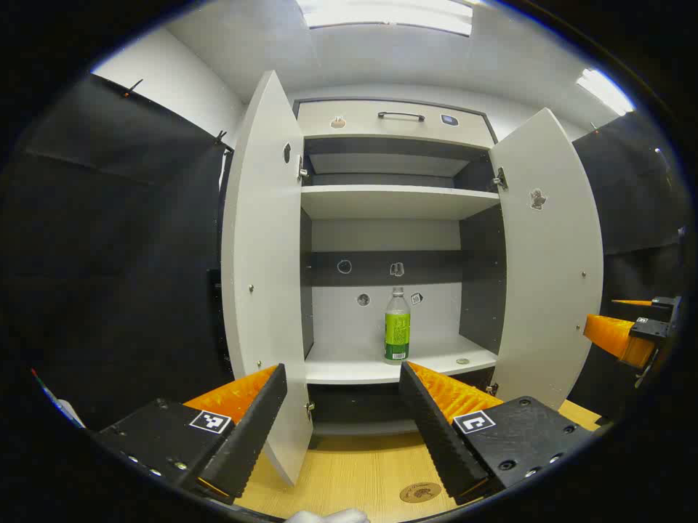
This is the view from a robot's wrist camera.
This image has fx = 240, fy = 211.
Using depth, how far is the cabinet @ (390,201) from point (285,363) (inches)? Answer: 16.8 in
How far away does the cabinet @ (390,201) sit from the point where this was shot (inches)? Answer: 20.0 in
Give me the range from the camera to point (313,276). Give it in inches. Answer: 26.8 in
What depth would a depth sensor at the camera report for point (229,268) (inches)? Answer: 7.2 in
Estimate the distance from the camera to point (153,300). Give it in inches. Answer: 22.6 in
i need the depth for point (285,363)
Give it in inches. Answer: 11.7 in
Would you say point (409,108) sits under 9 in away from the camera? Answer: nope
